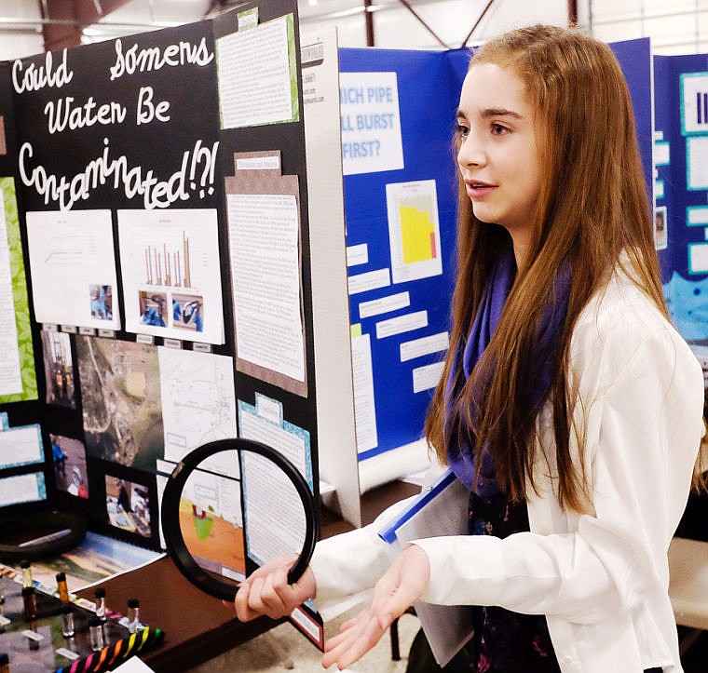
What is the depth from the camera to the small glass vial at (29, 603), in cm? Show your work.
Edges: (28, 586), (31, 620)
Actual size across the line of sight ≈ 7.6 cm
Size in pixels = √((31 - 28)² + (620 - 586)²) = 34 px
Focal length ≈ 870 px
Distance from the camera = focal length · actual size / size in pixels = 870 · 7.6 / 34 = 194.5 cm
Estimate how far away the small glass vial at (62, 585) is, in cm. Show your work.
Edges: (60, 572), (65, 603)
Actual size across the line of sight ≈ 7.0 cm
Size in pixels = √((65 - 60)² + (603 - 572)²) = 31 px
Distance from the camera = focal length · actual size / size in pixels = 870 · 7.0 / 31 = 196.5 cm
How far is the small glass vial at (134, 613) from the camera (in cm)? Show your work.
Edges: (133, 599), (134, 632)
Actual size across the line of sight ≈ 7.1 cm
Size in pixels = √((134 - 133)² + (632 - 599)²) = 33 px
Distance from the camera = focal length · actual size / size in pixels = 870 · 7.1 / 33 = 187.2 cm
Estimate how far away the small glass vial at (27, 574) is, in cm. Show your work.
Edges: (24, 561), (28, 587)
Actual size across the line of sight ≈ 6.1 cm
Size in pixels = √((28 - 24)² + (587 - 561)²) = 26 px
Distance from the camera = focal length · actual size / size in pixels = 870 · 6.1 / 26 = 204.1 cm
